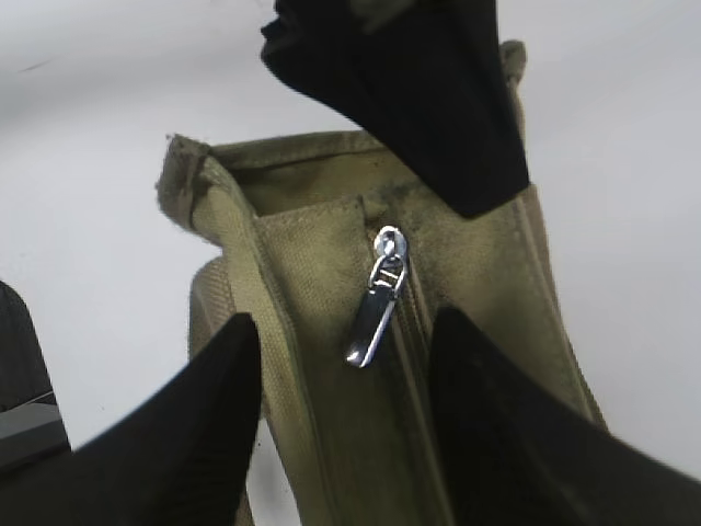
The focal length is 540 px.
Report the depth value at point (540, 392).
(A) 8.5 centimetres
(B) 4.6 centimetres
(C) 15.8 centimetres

A

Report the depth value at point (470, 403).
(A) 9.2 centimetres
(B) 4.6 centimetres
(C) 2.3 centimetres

A

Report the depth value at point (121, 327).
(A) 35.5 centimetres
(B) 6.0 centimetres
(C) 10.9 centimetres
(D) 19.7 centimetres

A

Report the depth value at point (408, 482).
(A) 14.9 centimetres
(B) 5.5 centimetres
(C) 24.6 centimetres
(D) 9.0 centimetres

A

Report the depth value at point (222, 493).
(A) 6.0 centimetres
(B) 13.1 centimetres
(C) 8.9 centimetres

C

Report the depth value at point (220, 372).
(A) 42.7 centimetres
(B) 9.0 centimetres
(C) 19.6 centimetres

B

